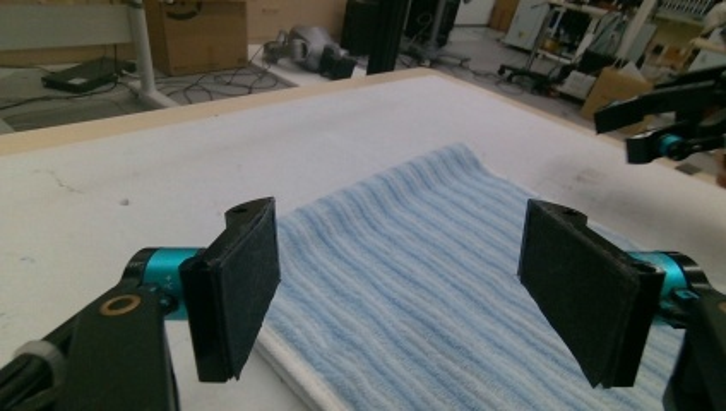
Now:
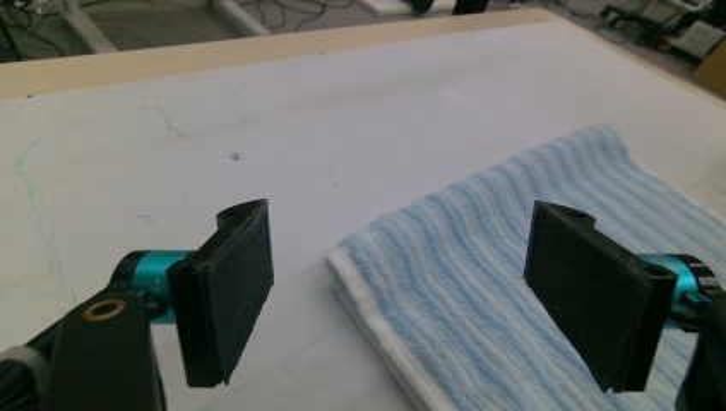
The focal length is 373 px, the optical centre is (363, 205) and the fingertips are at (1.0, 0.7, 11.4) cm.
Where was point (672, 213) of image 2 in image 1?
[514, 202]
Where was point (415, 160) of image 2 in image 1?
[293, 187]
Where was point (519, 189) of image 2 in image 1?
[379, 196]
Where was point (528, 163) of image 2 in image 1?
[387, 176]
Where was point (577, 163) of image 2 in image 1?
[434, 173]
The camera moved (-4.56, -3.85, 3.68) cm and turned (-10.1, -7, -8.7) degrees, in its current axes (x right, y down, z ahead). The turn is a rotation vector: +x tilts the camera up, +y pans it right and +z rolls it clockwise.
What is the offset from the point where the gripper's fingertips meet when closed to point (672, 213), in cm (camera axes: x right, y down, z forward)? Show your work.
Match in image 1: (514, 202)
Lens distortion: small
With the camera's turn undone = (514, 202) rotated by (10.1, 7, 8.7) degrees = (576, 162)
Disparity in x = 576 - 672 = -96 px
Pixels from centre = 576 - 363 = 213 px
Depth = (focal length * move right - pixels from centre * move ahead) / disparity = (373 * (-4.56) - 213 * 3.68) / (-96) = (-1700.88 - 783.84) / (-96) = -2484.72 / (-96) = 25.9 cm
Right of the camera ≈ 21.7 cm
Down from the camera ≈ 0.5 cm
Offset = (right, down, depth) - fingertips = (21.7, 0.5, 25.9) - (1.0, 0.7, 11.4) = (20.7, -0.2, 14.5) cm
If I closed now, would that point be between the fingertips? no
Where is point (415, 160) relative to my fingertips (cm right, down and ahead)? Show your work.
Match in image 1: (293, 187)
Lens distortion: small
With the camera's turn undone = (293, 187) rotated by (10.1, 7, 8.7) degrees = (347, 114)
Disparity in x = 347 - 415 = -68 px
Pixels from centre = 347 - 363 = -16 px
Depth = (focal length * move right - pixels from centre * move ahead) / disparity = (373 * (-4.56) - (-16) * 3.68) / (-68) = (-1700.88 - (-58.88)) / (-68) = -1642 / (-68) = 24.1 cm
Right of the camera = (x - centre x) * depth / focal length = (415 - 363) * 24.1 / 373 = 3.4 cm
Down from the camera = (y - centre y) * depth / focal length = (160 - 205) * 24.1 / 373 = -2.9 cm
Offset = (right, down, depth) - fingertips = (3.4, -2.9, 24.1) - (1.0, 0.7, 11.4) = (2.4, -3.6, 12.7) cm
If I closed now, would that point be between the fingertips? no
